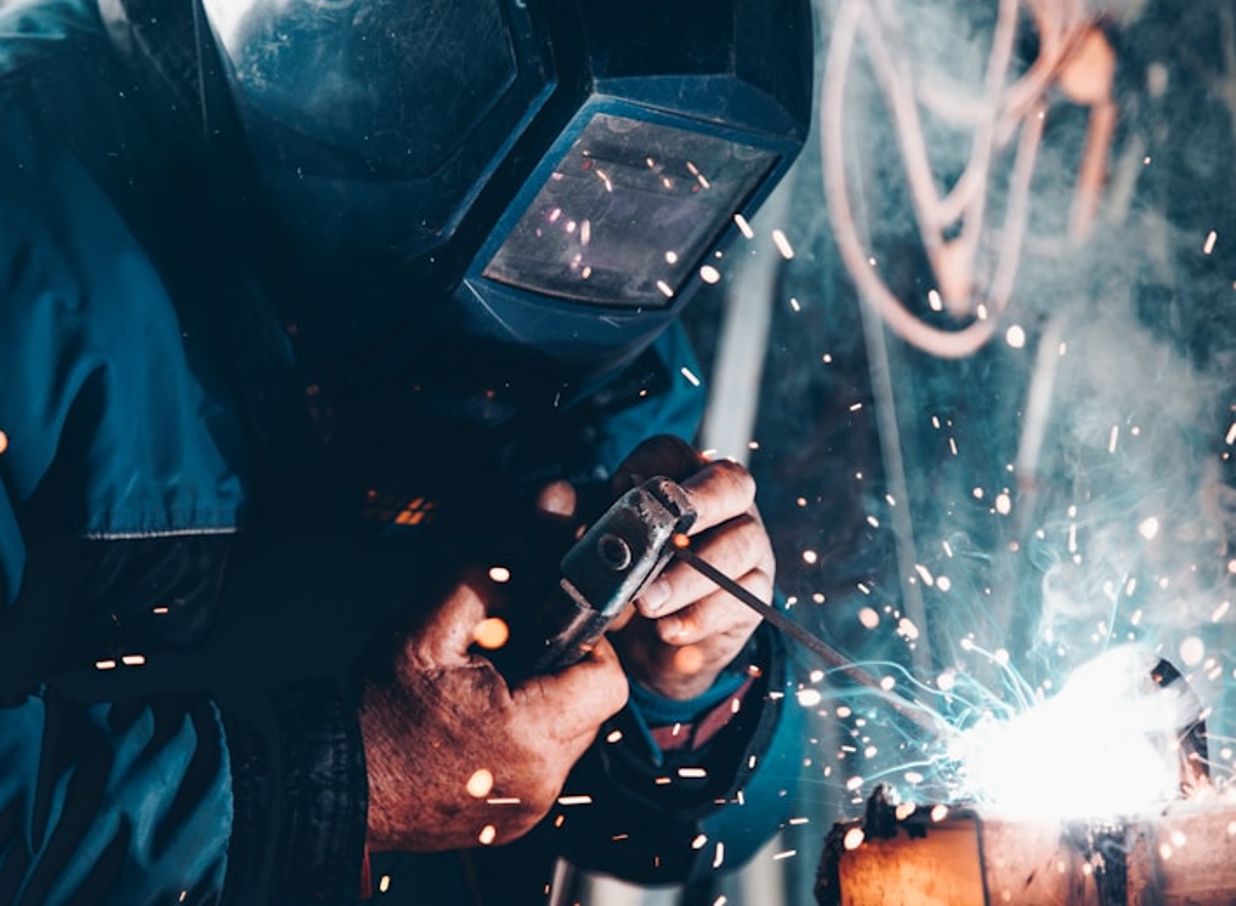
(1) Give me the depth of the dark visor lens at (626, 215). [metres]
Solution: About 0.565 m from the camera.
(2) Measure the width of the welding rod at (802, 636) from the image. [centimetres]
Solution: My estimate is 0.5 cm.
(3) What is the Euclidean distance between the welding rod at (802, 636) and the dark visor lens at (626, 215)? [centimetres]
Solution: Roughly 17.1 cm in a straight line.
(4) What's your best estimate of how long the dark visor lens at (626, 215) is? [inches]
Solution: It measures roughly 4.5 in.
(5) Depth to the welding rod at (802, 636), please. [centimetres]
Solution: Estimated at 54.9 cm.
